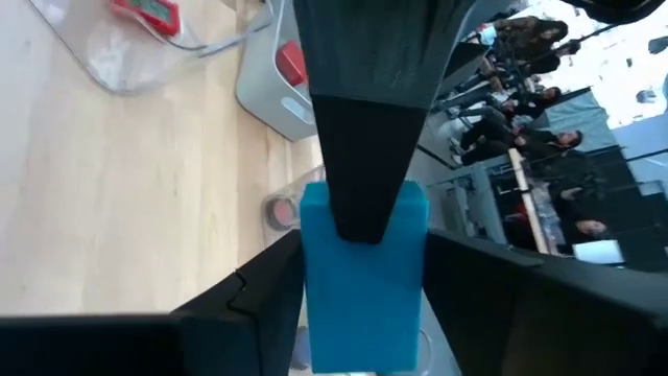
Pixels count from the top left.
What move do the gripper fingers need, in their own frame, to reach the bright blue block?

0.002 metres to the left; 0.003 metres down; 0.014 metres back.

